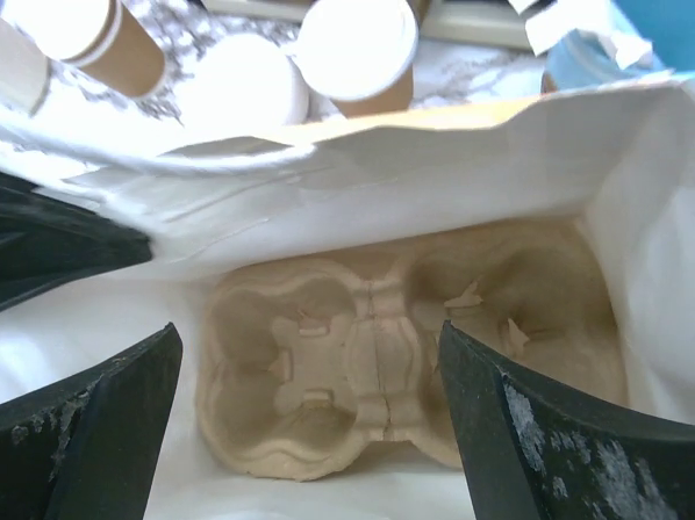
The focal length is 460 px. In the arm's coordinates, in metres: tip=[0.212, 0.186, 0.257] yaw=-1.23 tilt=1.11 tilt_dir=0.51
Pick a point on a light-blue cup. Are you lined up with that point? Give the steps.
Light-blue cup: pixel (580, 64)
Spot straight below the gripper: (356, 351)
Offset right in the picture ≈ 0.113 m
Offset up in the picture ≈ 0.142 m
Picture right, in the arm's axes = (cos(yaw), sin(yaw)) = (cos(-1.23), sin(-1.23)) = (0.334, -0.942)
Picture up, in the arm's axes = (-sin(yaw), cos(yaw)) = (0.942, 0.334)
Move = offset right · picture right + offset up · picture up = 0.113 · (0.334, -0.942) + 0.142 · (0.942, 0.334) = (0.172, -0.059) m
Goal = tip + move = (0.212, 0.186) + (0.172, -0.059) = (0.384, 0.127) m
Distance to move = √(0.172² + (-0.059)²) = 0.182 m
Lined up (within 0.02 m)? 0.182 ≥ 0.02, so no
